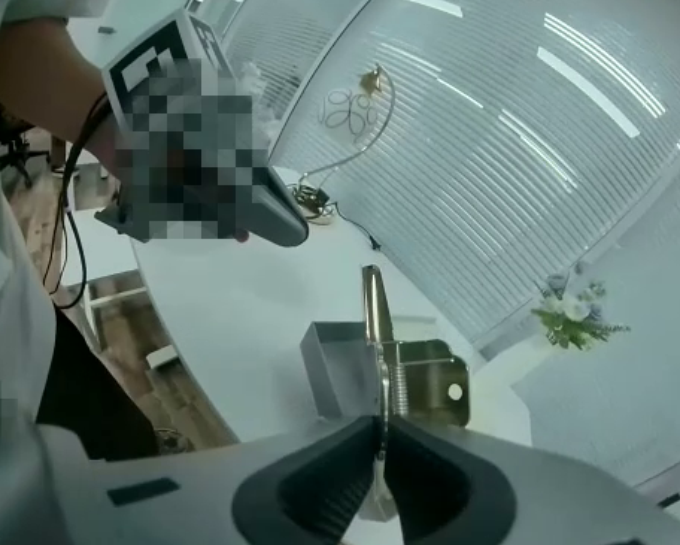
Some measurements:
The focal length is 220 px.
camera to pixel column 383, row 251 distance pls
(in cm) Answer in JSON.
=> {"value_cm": 72.7}
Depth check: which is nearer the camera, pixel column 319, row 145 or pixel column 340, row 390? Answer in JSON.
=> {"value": "pixel column 340, row 390"}
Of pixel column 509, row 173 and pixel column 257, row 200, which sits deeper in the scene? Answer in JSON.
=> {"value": "pixel column 509, row 173"}
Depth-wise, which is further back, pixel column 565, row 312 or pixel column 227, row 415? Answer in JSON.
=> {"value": "pixel column 565, row 312"}
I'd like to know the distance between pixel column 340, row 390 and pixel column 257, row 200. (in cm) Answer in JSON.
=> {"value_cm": 25.7}
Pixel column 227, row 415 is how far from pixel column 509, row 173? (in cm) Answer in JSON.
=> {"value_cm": 75.0}
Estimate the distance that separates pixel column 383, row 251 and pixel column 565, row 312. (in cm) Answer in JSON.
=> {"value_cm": 53.7}
